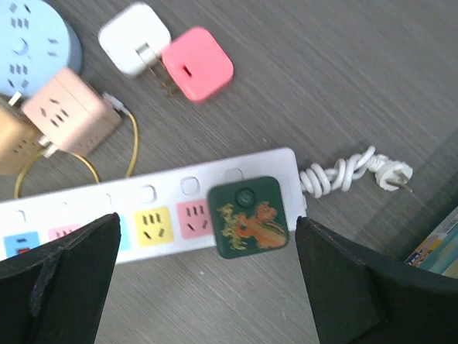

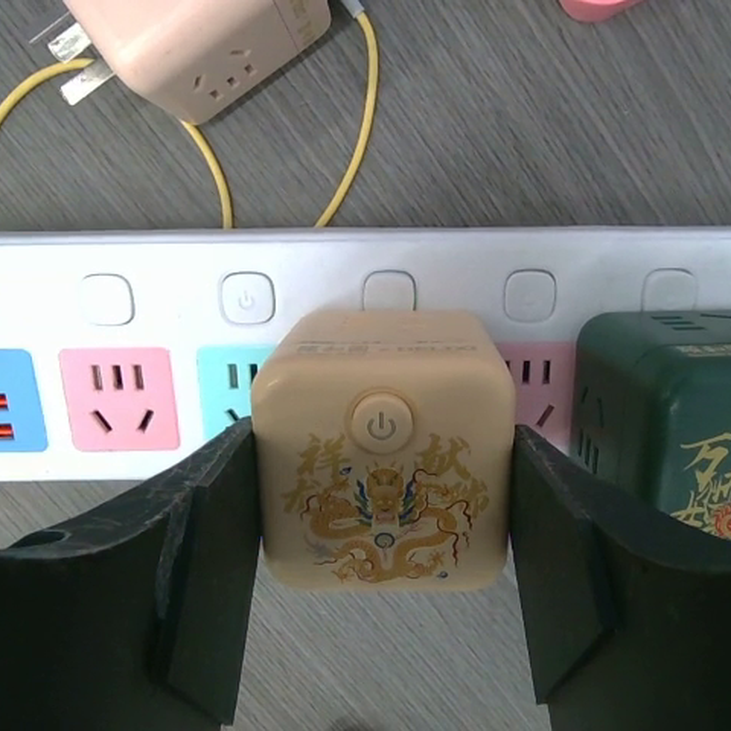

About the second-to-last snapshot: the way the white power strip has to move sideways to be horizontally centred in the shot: right.
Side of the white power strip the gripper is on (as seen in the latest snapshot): right
